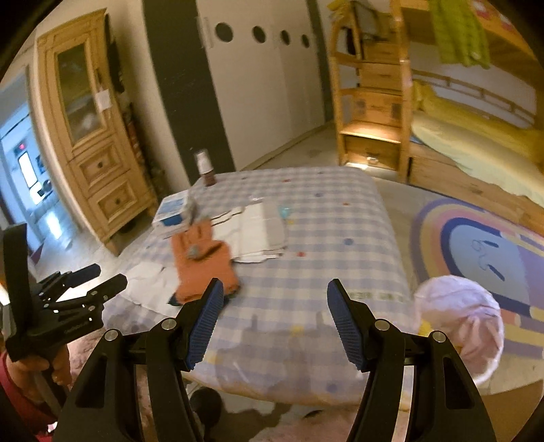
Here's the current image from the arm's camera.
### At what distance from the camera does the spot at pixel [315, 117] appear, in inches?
81.3 in, roughly.

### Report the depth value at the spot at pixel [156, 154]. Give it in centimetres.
Approximately 119.6 cm.

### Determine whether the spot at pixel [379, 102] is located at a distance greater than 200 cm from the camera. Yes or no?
no

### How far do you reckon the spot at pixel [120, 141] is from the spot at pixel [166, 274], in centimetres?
Somewhere around 107.2 cm.

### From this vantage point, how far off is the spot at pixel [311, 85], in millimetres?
Roughly 1818 mm from the viewpoint.

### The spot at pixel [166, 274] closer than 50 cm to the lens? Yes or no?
yes

